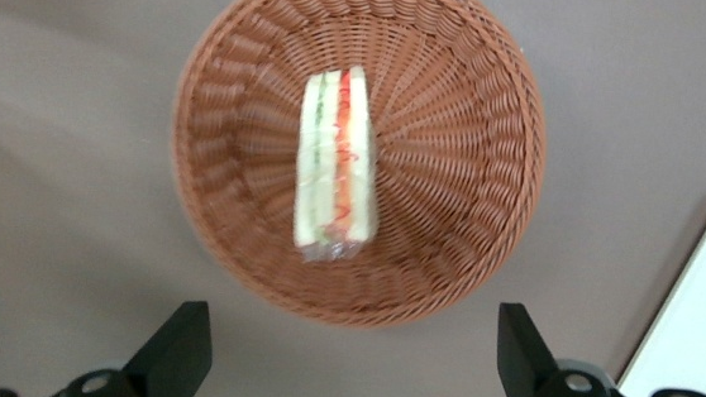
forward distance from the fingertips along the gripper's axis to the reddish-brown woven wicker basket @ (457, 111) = 26.4 cm.
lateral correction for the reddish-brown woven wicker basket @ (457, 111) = Right.
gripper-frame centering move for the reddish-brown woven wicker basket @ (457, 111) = Right by 6.7 cm, then up by 4.4 cm.
